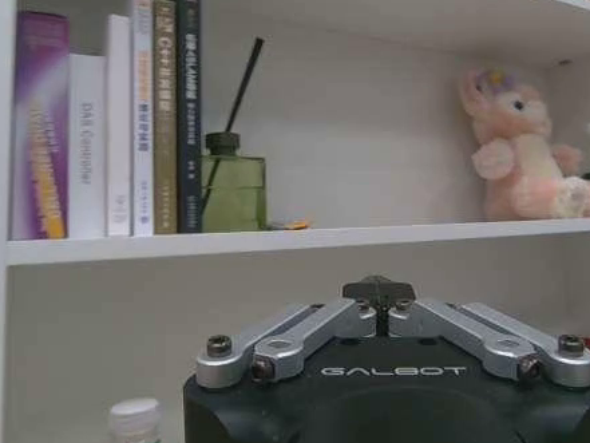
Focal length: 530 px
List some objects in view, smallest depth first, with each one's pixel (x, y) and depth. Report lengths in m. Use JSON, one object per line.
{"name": "book", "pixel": [42, 67], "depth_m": 0.465}
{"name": "book", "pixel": [86, 209], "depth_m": 0.468}
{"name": "book", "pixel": [118, 36], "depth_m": 0.495}
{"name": "green glass bottle", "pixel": [234, 197], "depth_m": 0.604}

